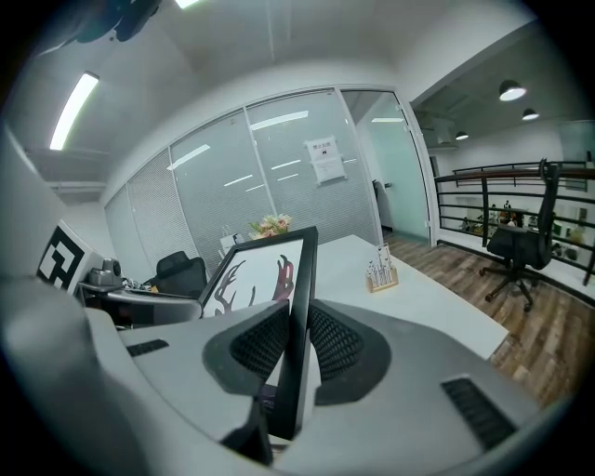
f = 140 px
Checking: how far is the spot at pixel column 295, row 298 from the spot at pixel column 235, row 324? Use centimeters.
6cm

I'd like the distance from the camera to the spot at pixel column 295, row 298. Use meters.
0.12m

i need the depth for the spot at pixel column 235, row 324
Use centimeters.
7cm

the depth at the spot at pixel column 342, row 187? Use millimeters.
1470mm

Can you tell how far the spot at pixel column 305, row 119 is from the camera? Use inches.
51in

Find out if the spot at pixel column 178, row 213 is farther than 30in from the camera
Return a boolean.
True

